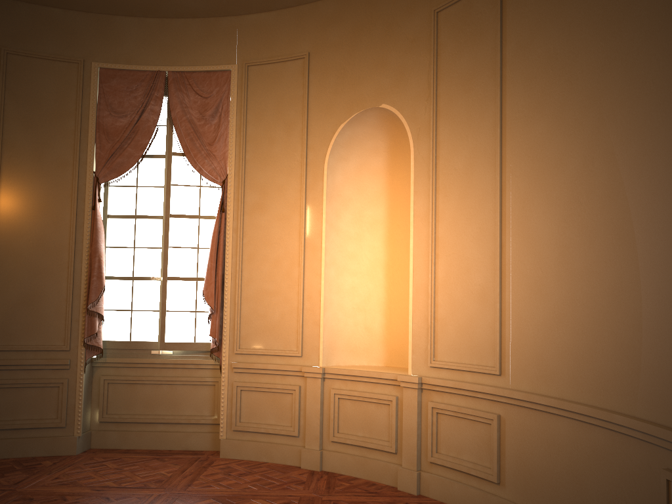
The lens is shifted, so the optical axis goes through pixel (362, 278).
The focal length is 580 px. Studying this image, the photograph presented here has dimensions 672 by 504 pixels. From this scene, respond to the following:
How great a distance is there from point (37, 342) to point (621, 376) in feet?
16.4

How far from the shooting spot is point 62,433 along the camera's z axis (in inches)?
214

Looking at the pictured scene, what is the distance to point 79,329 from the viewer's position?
5520 mm

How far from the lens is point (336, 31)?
5296mm

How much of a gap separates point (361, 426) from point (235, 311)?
5.33ft

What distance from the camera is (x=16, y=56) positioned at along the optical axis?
18.0 feet

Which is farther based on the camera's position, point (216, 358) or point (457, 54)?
point (216, 358)

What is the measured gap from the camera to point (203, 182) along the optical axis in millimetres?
5833

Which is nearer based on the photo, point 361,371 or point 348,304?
point 361,371

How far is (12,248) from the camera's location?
5.39 m

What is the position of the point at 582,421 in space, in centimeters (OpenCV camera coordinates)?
(121, 78, 320)

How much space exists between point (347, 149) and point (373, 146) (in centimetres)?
25

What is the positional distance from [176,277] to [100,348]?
0.97 metres

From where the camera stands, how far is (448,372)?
430 centimetres

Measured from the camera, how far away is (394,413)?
183 inches

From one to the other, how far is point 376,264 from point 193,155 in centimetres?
207

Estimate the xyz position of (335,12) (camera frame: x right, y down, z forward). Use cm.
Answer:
(-25, -243, 532)

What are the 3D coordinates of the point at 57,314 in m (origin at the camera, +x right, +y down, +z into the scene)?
(-2.88, 0.34, 5.48)

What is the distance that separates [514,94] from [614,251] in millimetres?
1446

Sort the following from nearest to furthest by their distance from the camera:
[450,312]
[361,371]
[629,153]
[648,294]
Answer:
[648,294], [629,153], [450,312], [361,371]

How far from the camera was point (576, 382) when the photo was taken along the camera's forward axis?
326 centimetres

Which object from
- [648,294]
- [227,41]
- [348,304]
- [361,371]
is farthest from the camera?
[227,41]

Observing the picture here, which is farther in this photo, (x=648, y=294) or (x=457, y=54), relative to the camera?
(x=457, y=54)
